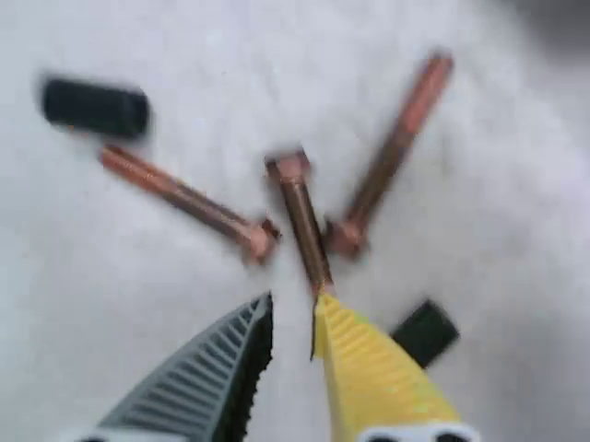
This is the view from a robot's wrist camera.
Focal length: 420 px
Q: Estimate the camera's range to the spot at pixel (255, 157).
(A) 164 mm (B) 387 mm (C) 252 mm (D) 596 mm
A: A
Q: Along the viewing direction, how far away is the spot at pixel (261, 190)?
(A) 60 mm (B) 166 mm (C) 100 mm
A: B
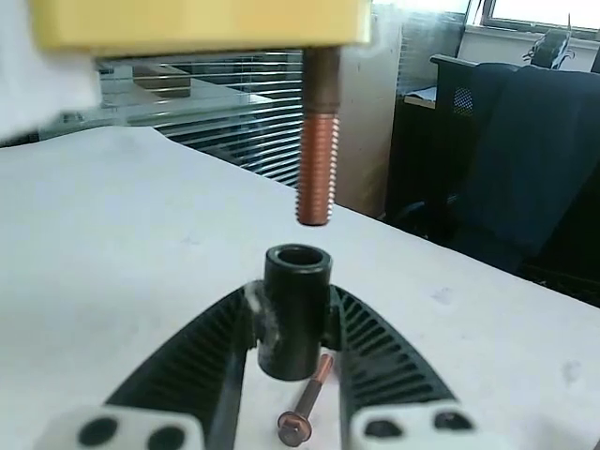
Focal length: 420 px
Q: Estimate the camera's range to the spot at pixel (30, 231).
(A) 822 mm (B) 408 mm
A: B
Q: Along the viewing direction, how far away is the spot at pixel (369, 237)?
(A) 472 mm (B) 234 mm
A: A
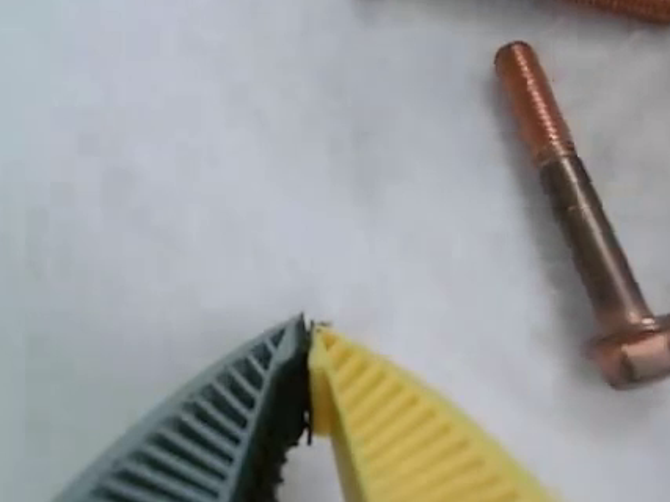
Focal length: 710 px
Q: Estimate the camera's range to the spot at pixel (628, 18).
(A) 159 mm (B) 103 mm
A: A
Q: Along the viewing direction, how far away is the spot at pixel (380, 425)?
(A) 105 mm (B) 209 mm
A: A
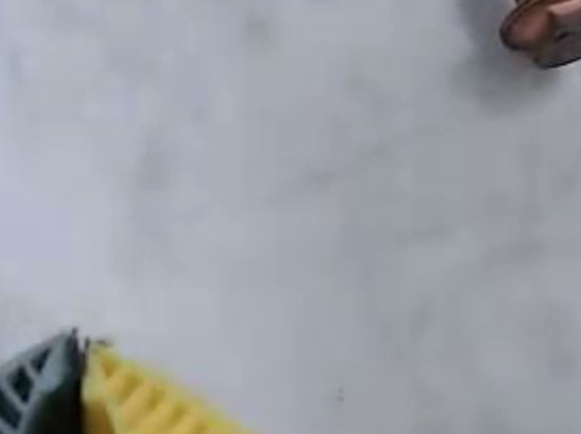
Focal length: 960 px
Q: Estimate the camera's range to the spot at pixel (520, 111).
(A) 410 mm (B) 180 mm (C) 272 mm (D) 119 mm
A: B
Q: Along the viewing direction, how far away is the spot at pixel (350, 62)?
(A) 23 mm (B) 45 mm (C) 179 mm (D) 90 mm
A: C
